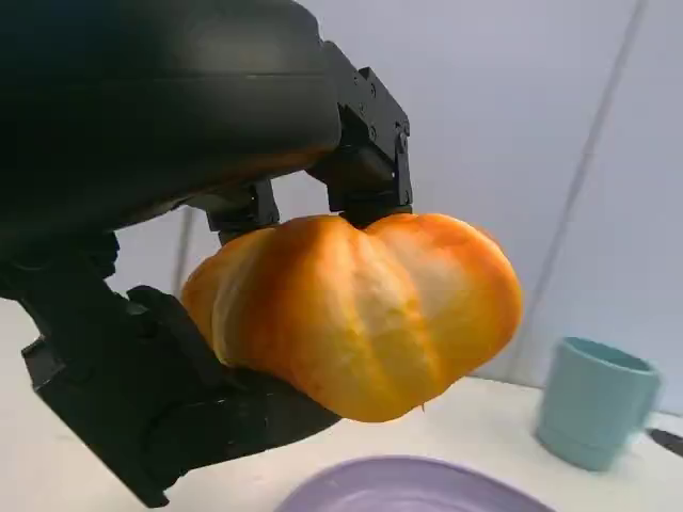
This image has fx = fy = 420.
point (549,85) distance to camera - 14.8 in
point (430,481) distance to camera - 10.8 in
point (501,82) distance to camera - 14.9 in
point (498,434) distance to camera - 14.7 in
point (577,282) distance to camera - 16.7 in
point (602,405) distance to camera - 12.3 in
